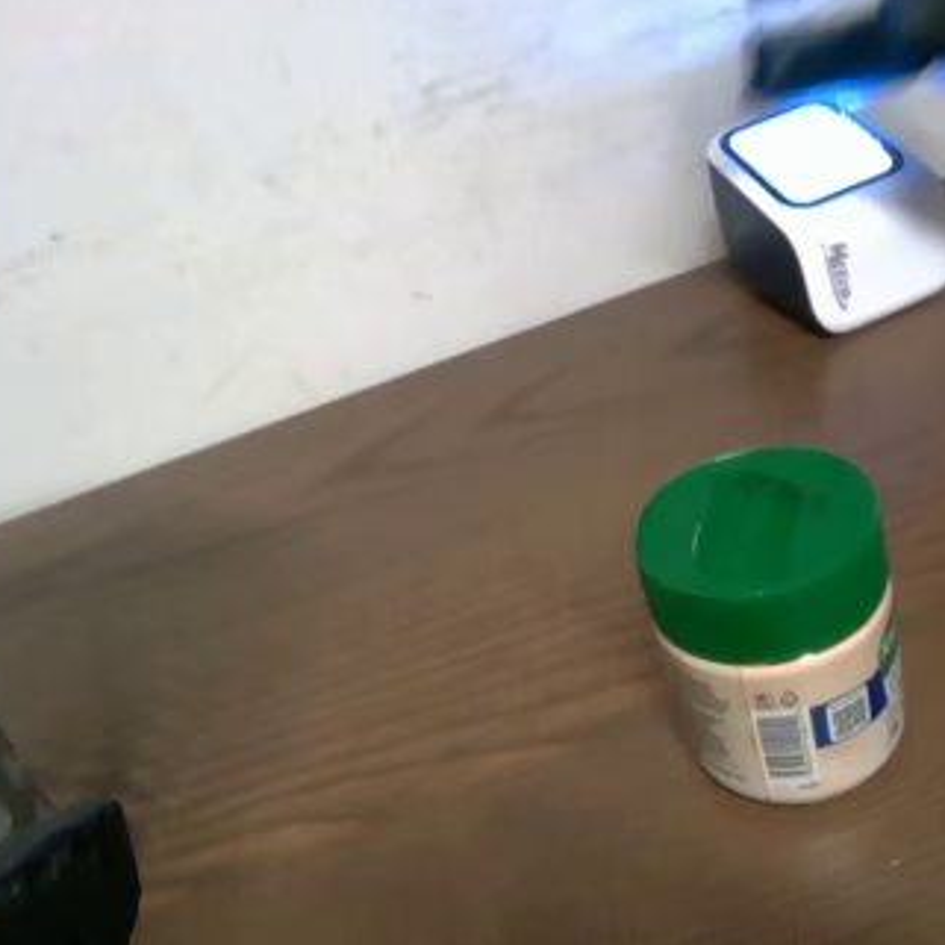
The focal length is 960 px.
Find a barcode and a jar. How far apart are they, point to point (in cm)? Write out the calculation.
Barcode: pixel (781, 725), depth: about 25.6 cm
Jar: pixel (761, 546), depth: about 24.7 cm
Offset in the image plane: about 4.9 cm
Depth offset = 25.6 - 24.7 = 0.9 cm
Distance = sqrt(offset in the image plane^2 + depth offset^2) = sqrt(4.9^2 + 0.9^2) = 5.0 cm
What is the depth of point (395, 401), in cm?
58.2
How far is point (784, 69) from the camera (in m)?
0.41
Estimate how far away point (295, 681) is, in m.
0.39
